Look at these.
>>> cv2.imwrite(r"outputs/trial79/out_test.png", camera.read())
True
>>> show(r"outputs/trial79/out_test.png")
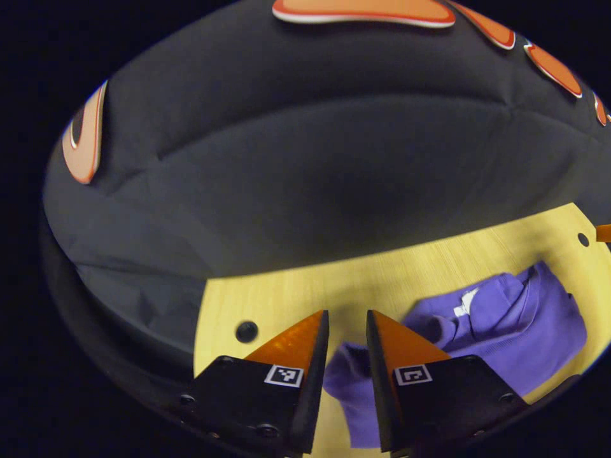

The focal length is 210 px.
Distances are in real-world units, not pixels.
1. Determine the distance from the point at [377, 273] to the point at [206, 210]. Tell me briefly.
About 0.308 m.
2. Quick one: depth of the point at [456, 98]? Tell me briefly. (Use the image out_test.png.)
Somewhere near 0.104 m.
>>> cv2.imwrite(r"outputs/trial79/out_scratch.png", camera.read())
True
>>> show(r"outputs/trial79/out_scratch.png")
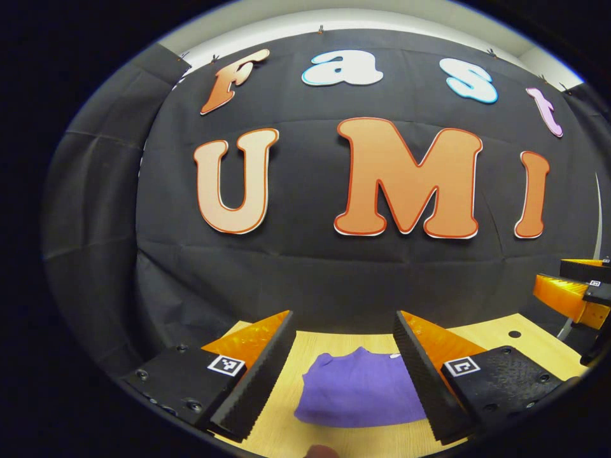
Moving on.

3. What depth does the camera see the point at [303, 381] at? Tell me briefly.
It's about 0.369 m away.
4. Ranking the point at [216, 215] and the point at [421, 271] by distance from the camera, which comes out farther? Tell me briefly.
The point at [216, 215], I'd say.
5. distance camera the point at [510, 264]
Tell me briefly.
It's about 0.405 m away.
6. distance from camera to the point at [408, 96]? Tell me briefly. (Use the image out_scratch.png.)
It's about 0.402 m away.
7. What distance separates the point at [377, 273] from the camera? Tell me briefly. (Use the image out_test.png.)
The depth is 0.352 m.
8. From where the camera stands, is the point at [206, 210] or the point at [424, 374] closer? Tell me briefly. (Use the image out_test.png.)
The point at [424, 374], I think.
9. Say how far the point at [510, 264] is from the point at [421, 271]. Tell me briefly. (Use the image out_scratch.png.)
roughly 0.369 m
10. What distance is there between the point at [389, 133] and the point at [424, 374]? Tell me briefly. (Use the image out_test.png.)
They're about 0.194 m apart.
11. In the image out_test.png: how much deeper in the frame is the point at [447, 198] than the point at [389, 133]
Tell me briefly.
It's 0.073 m farther away.
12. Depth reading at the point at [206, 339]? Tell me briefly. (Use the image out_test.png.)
0.348 m.
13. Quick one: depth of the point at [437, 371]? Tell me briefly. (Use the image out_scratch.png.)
Approximately 0.054 m.
